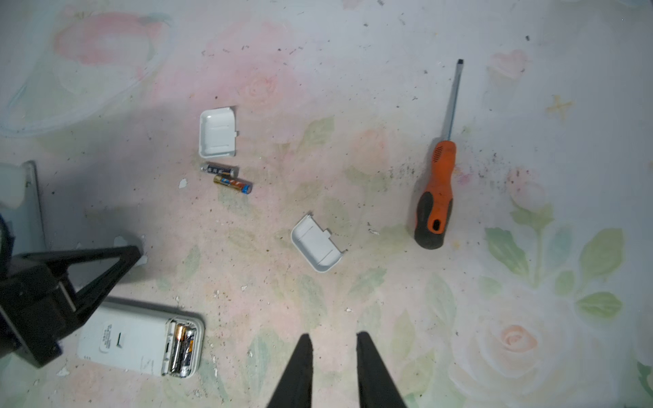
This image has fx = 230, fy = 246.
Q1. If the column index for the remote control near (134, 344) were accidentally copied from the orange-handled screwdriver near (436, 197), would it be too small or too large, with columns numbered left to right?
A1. Too large.

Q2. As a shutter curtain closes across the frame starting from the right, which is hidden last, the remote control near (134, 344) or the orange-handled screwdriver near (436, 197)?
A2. The remote control.

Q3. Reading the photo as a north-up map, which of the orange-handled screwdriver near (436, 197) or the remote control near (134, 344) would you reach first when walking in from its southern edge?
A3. The remote control.

